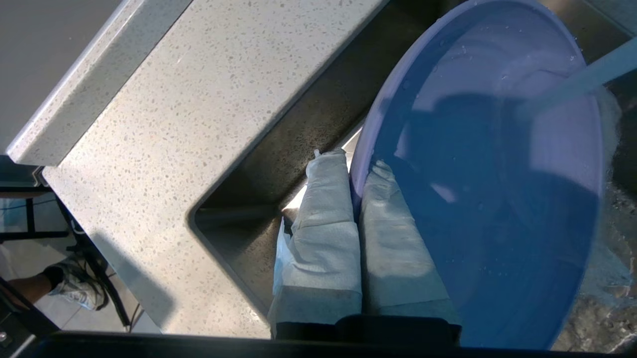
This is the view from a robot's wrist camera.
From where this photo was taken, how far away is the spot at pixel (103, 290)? The spot at pixel (103, 290) sits about 56 in away.
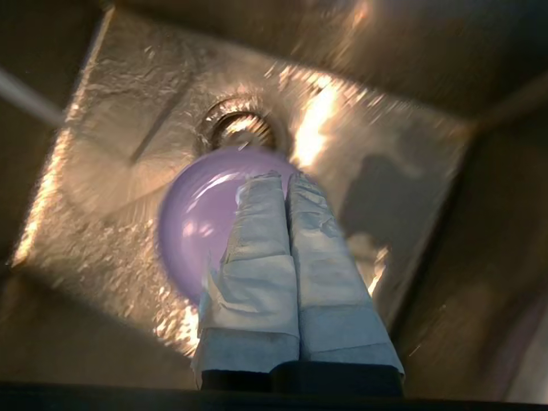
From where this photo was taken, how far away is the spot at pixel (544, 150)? The spot at pixel (544, 150) sits about 11 in away.
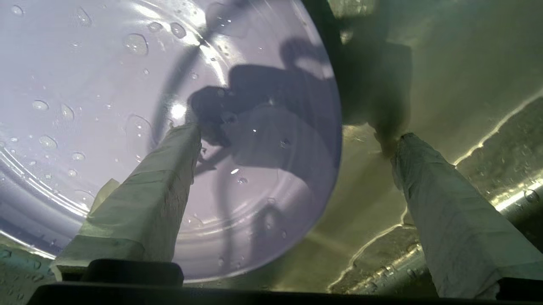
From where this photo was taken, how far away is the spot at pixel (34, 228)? The spot at pixel (34, 228) sits about 6 in away.
